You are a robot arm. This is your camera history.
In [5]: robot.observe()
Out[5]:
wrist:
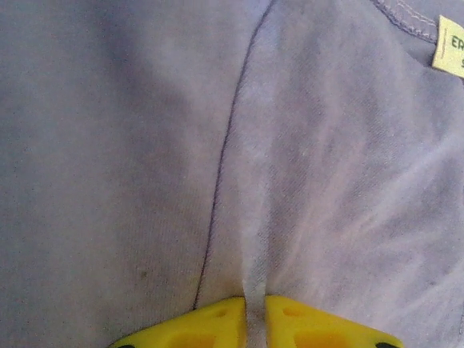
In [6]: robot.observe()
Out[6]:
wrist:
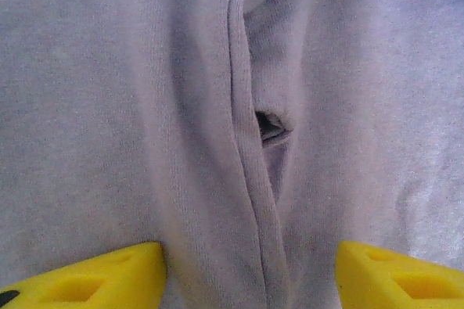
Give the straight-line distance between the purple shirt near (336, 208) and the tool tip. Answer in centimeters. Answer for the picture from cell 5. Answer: 4.1 centimetres
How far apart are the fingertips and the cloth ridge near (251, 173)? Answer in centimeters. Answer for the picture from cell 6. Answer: 2.6 centimetres
